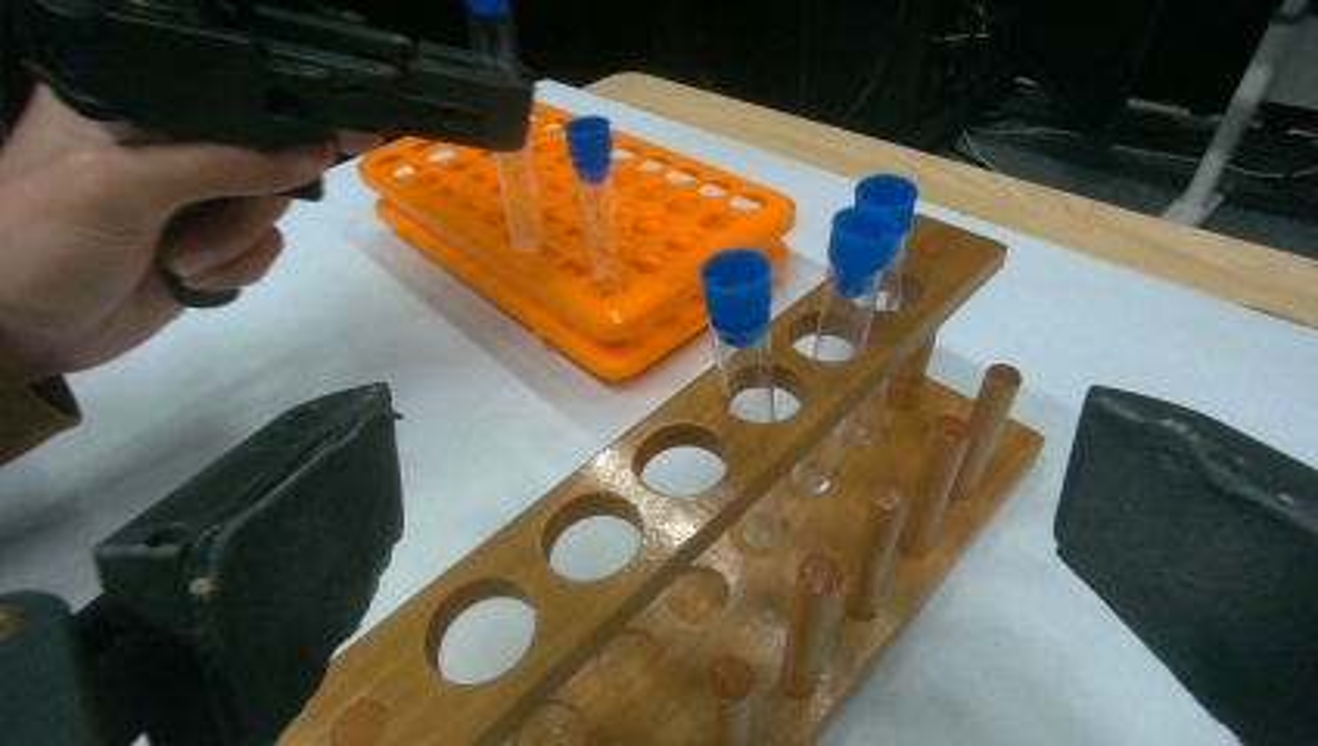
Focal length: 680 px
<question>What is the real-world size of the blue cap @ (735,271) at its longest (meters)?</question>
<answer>Best guess, 0.022 m.</answer>
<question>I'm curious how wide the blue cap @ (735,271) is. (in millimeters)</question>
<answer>I'd estimate 14 mm.</answer>
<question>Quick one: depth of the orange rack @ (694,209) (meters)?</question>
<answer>The orange rack @ (694,209) sits about 0.334 m away.</answer>
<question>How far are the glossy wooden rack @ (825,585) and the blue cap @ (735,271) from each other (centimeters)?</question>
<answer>Roughly 7.4 cm.</answer>
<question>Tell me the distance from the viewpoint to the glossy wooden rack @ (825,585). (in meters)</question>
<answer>It's roughly 0.151 m from the lens.</answer>
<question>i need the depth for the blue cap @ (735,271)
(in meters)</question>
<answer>0.158 m or so.</answer>
